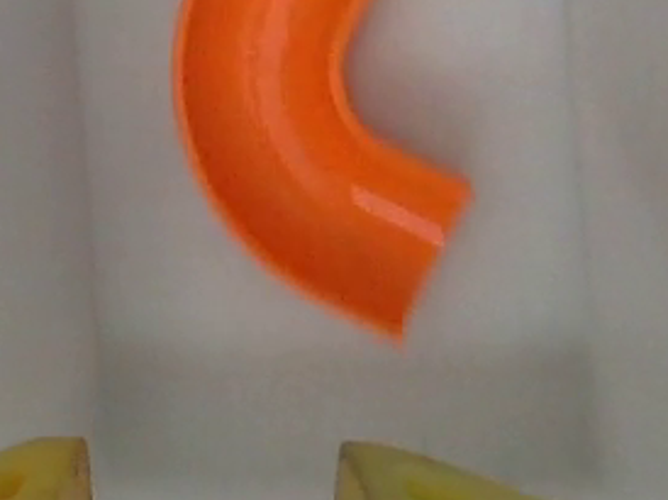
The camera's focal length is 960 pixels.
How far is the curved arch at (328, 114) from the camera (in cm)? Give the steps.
Actual size: about 6.0 cm
Edge pixels: (175, 38), (470, 185)
Size in the image = sqrt((470 - 175)^2 + (185 - 38)^2) = 330 px
Distance from the camera = focal length * actual size / size in the image = 960 * 6.0 / 330 = 17.5 cm
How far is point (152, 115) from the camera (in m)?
0.200
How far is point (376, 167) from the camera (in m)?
0.176
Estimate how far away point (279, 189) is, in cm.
18.0
